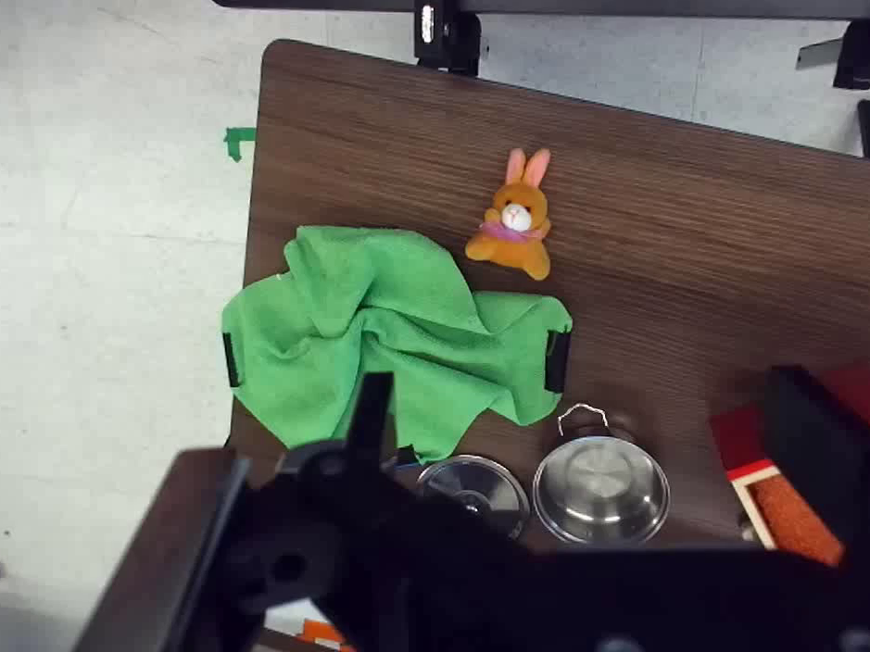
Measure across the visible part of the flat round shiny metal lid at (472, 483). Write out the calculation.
Physical span ≈ 8.9 cm
Endpoints: (432, 464), (529, 511)
Apparent span = √((529 − 432)² + (511 − 464)²) = 108 px
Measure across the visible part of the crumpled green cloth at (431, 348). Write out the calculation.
Physical span ≈ 27.4 cm
Endpoints: (221, 324), (558, 363)
Apparent span = √((558 − 221)² + (363 − 324)²) = 339 px
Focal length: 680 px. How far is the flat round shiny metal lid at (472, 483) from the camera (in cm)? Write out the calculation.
Distance = focal length × physical span ÷ apparent span = 680 × 8.9 ÷ 108 = 56.0 cm
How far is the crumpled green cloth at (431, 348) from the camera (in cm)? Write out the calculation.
Distance = focal length × physical span ÷ apparent span = 680 × 27.4 ÷ 339 = 55.0 cm
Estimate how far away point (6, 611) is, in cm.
174.7
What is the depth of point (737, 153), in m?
0.44
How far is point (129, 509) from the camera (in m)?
1.55
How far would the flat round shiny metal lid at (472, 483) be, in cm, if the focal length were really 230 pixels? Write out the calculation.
Distance = focal length × physical span ÷ apparent span = 230 × 8.9 ÷ 108 = 19.0 cm
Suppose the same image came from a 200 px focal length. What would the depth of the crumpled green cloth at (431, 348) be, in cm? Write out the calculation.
Distance = focal length × physical span ÷ apparent span = 200 × 27.4 ÷ 339 = 16.2 cm
